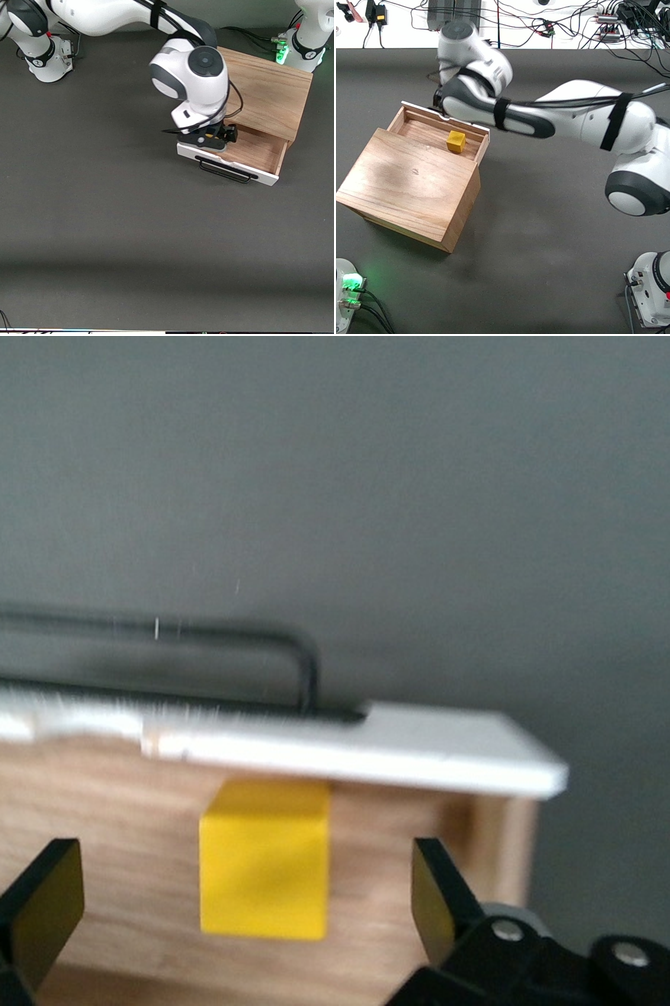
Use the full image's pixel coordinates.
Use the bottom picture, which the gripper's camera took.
Estimate the block @ x=265, y=858's real width, not how big it looks in the image. Give it in centimeters. -> approximately 4.8cm
